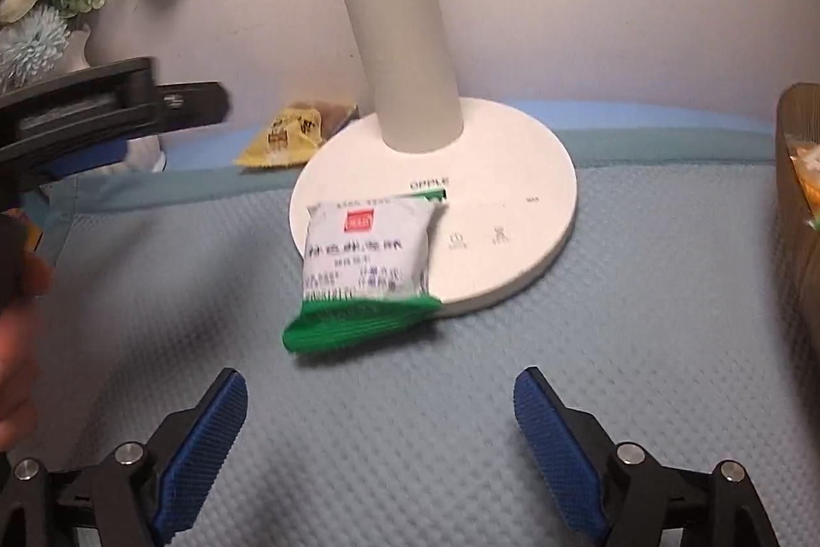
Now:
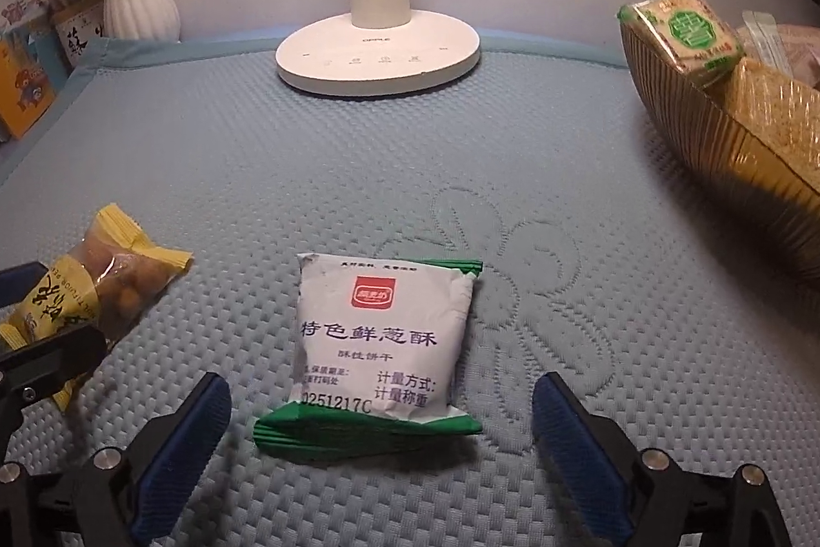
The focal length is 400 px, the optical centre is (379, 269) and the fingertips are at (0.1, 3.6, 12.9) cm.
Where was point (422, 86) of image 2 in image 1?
[520, 287]
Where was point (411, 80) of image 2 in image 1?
[507, 287]
